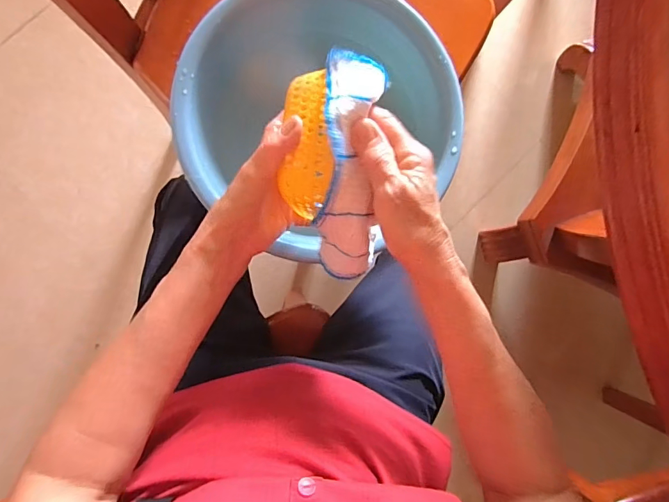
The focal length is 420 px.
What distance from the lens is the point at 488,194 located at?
106.4 centimetres

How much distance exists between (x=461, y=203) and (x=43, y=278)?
39.63 inches

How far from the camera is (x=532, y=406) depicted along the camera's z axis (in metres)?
0.319

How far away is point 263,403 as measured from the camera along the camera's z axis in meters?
0.357

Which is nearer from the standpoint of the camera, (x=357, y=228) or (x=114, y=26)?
(x=357, y=228)

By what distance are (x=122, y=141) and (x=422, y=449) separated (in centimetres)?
90.0

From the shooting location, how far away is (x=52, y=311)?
0.944m

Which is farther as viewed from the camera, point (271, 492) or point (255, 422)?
point (255, 422)

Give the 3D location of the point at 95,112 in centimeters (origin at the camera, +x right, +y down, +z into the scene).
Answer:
(-53.5, -31.0, 92.8)

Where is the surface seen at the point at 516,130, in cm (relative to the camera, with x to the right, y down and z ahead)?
(47.7, -31.4, 108.5)

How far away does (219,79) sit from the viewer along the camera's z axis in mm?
477

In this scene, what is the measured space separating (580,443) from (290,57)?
4.641 feet

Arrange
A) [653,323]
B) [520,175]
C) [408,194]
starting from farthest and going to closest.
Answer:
1. [520,175]
2. [653,323]
3. [408,194]

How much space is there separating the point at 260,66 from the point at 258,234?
0.847ft

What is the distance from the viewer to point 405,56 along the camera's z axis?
50.9 centimetres

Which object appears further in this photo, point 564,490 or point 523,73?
point 523,73

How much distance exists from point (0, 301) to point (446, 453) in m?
1.036

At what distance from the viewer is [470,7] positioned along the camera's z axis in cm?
59.8

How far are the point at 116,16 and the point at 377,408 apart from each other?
1.772 ft

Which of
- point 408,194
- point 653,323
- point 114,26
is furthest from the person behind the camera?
point 114,26

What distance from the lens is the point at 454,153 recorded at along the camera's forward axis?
0.473 meters

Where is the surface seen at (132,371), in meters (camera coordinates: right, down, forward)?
(-0.147, 0.088, 0.302)

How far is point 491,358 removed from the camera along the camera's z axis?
0.313m
